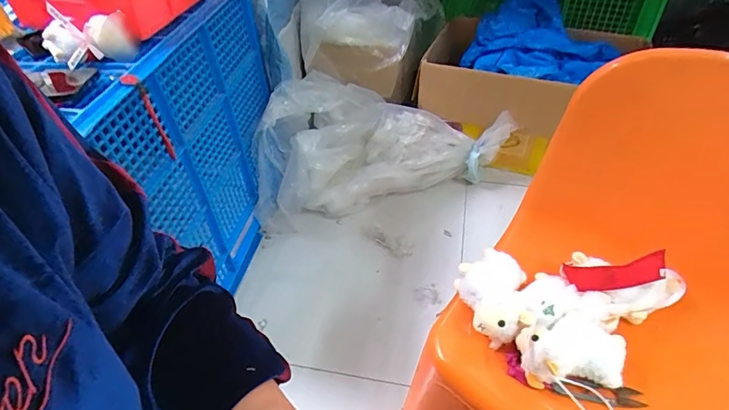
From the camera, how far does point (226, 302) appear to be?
37.3 cm

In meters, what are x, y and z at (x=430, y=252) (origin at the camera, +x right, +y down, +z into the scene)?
(0.154, 0.111, 1.037)

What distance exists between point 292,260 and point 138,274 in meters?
0.76

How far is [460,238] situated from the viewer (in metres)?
1.07

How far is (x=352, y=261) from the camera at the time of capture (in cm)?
104.7

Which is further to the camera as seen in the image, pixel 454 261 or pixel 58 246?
pixel 454 261

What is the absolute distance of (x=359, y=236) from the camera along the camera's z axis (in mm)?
1076

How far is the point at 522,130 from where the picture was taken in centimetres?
113.9

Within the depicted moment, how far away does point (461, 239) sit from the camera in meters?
1.06

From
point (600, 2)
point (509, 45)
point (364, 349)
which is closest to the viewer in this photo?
point (364, 349)

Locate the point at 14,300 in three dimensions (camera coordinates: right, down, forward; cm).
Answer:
(-16.4, 4.5, 20.9)

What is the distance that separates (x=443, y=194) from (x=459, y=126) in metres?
0.18

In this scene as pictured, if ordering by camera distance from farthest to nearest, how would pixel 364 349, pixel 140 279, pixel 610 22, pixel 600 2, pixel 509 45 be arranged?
1. pixel 610 22
2. pixel 600 2
3. pixel 509 45
4. pixel 364 349
5. pixel 140 279

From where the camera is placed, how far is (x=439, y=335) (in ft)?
1.79

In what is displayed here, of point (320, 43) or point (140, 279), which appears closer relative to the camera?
point (140, 279)

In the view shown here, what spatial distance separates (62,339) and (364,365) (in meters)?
0.71

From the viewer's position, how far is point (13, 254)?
214 mm

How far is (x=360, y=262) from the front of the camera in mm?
1041

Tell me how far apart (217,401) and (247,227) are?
0.76 m

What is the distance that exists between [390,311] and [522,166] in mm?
563

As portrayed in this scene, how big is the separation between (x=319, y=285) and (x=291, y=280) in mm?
69

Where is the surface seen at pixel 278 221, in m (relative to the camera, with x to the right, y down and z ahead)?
(-0.213, 0.042, 1.101)
